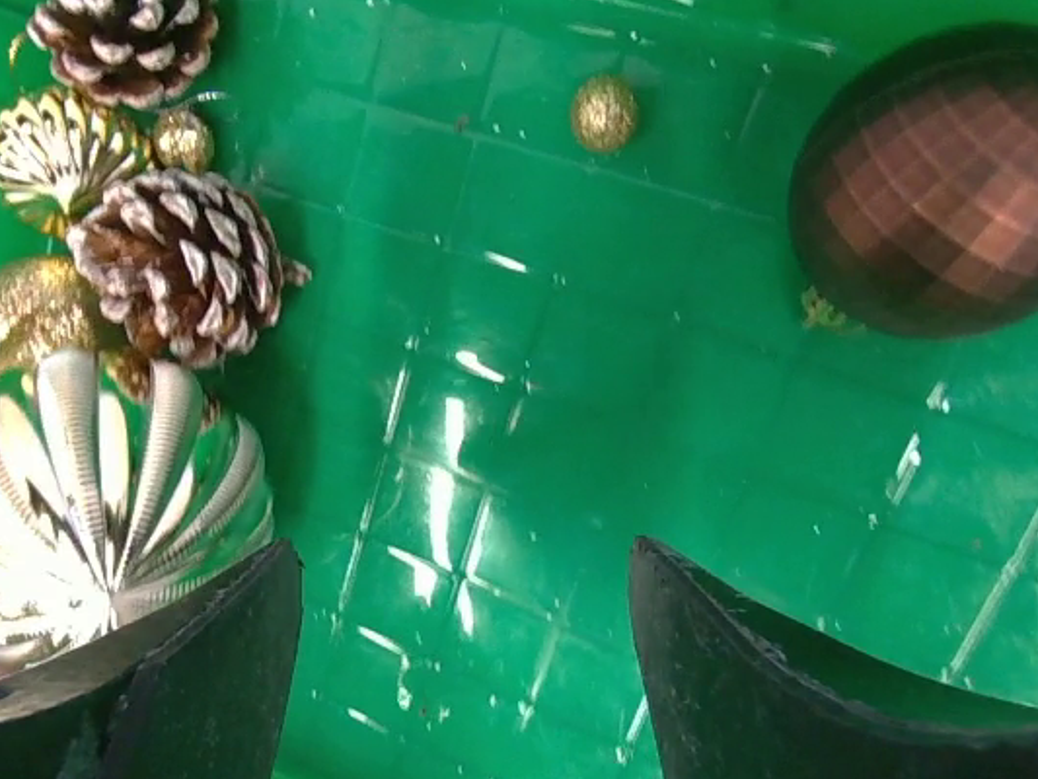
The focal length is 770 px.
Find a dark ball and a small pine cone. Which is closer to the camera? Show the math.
Dark ball: at (939, 174), depth ≈ 11.0 cm
Small pine cone: at (131, 43), depth ≈ 15.9 cm
Comparison: 11.0 < 15.9
Closer to the camera: dark ball
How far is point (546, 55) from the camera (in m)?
0.160
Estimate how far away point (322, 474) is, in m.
0.201
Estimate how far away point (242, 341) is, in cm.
17.2
